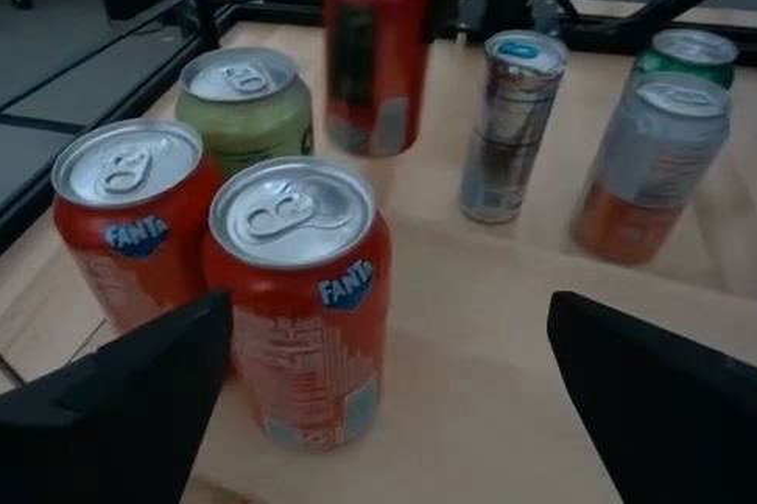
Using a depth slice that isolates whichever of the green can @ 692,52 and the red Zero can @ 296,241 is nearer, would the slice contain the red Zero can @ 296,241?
Yes
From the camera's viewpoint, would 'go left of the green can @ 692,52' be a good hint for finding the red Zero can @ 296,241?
Yes
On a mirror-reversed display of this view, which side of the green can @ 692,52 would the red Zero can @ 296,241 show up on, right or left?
Right
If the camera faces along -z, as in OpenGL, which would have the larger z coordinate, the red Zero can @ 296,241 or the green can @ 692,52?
The red Zero can
